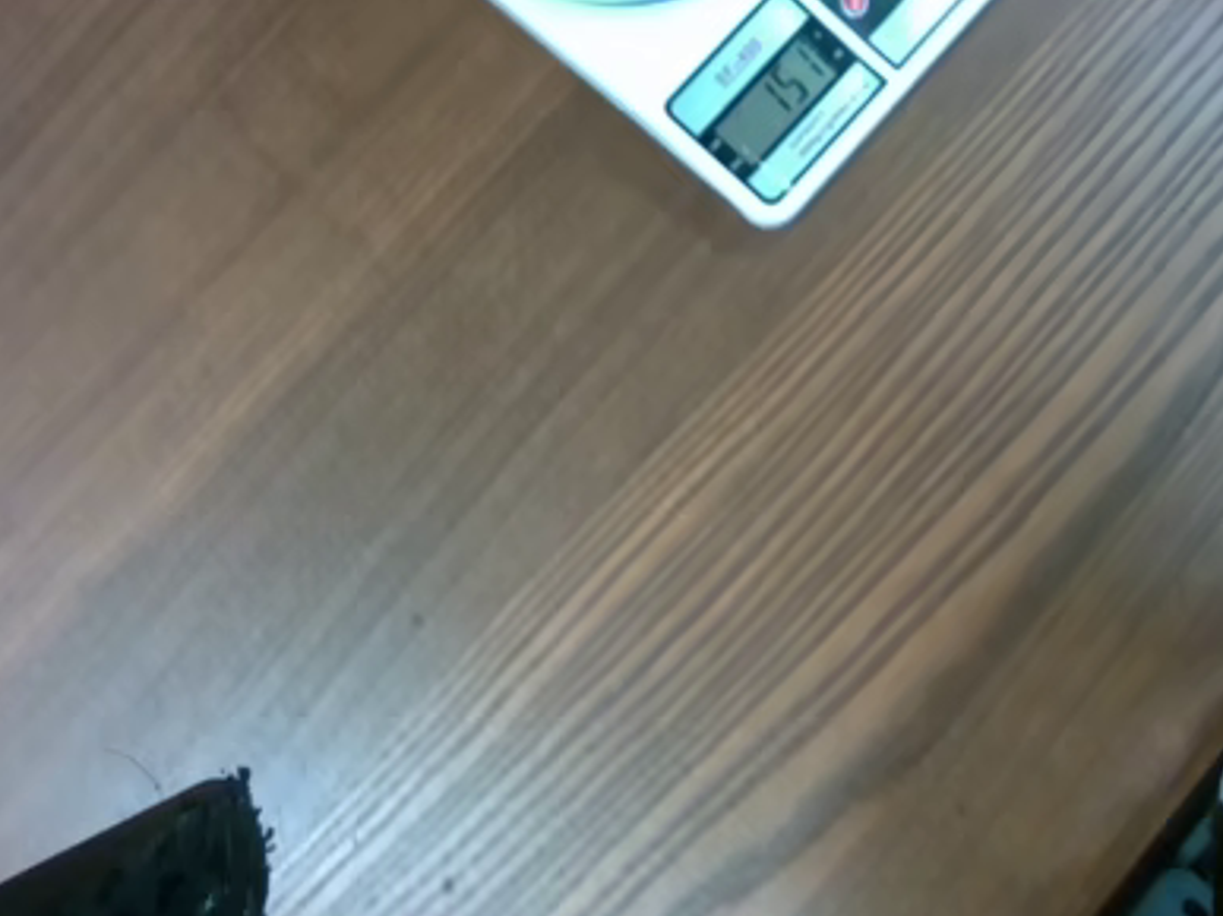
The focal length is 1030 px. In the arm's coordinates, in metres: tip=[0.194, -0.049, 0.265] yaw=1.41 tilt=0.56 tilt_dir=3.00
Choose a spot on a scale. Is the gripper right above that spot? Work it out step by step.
Scale: at (756, 39)
Where the gripper would land: (766, 654)
Error right in the image ~ -0.007 m
Error up in the image ~ 0.226 m
Image right, in the arm's axes = (cos(yaw), sin(yaw)) = (cos(1.41), sin(1.41)) = (0.160, 0.987)
Image up, in the arm's axes = (-sin(yaw), cos(yaw)) = (-0.987, 0.160)
Move = error right * image right + error up * image up = -0.007 * (0.160, 0.987) + 0.226 * (-0.987, 0.160) = (-0.224, 0.029) m
New position = tip + move = (0.194, -0.049) + (-0.224, 0.029) = (-0.030, -0.020) m
Distance to move = sqrt((-0.224)**2 + 0.029**2) = 0.226 m
Lined up (within 0.02 m)? 0.226 >= 0.02, so no
